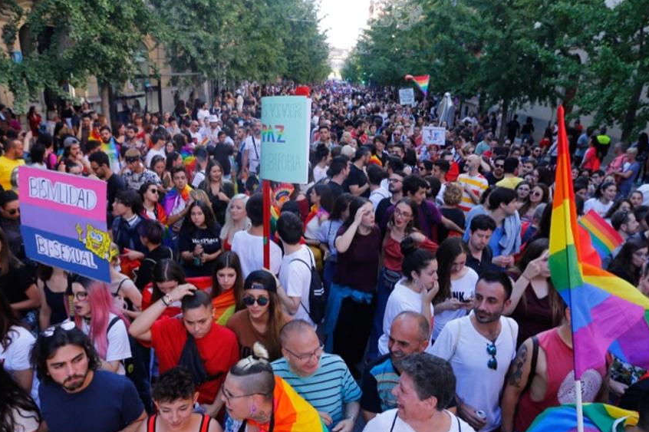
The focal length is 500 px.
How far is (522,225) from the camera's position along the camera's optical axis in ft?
21.4

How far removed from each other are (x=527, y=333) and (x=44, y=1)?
11.4 meters

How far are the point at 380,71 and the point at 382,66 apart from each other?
2.22 meters

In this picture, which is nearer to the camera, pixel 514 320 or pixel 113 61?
pixel 514 320

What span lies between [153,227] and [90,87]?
1782cm

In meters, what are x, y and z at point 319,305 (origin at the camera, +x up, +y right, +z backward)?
(-0.83, -0.05, -4.57)

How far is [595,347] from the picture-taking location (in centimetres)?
221

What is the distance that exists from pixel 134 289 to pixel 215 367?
3.85 ft

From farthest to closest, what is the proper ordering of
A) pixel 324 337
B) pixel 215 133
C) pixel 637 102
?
pixel 215 133 > pixel 637 102 > pixel 324 337

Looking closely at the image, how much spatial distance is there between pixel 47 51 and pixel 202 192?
334 inches

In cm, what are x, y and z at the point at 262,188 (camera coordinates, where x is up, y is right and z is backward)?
(22, -51, -417)

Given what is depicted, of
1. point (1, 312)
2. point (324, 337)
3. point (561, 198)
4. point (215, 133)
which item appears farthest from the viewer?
point (215, 133)

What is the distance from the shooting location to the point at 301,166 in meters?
4.41

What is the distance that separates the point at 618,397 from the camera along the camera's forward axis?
3343 mm

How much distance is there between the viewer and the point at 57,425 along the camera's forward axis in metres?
2.70

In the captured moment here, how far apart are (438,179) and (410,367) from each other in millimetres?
5750

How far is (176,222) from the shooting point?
21.7ft

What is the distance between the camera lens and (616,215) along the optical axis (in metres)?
5.93

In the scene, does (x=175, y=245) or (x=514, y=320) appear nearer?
(x=514, y=320)

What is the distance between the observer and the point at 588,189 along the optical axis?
8.64 metres

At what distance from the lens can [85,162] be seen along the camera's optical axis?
833 cm

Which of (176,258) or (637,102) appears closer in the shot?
(176,258)

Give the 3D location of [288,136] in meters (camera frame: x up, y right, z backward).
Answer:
(0.68, -0.31, -4.39)
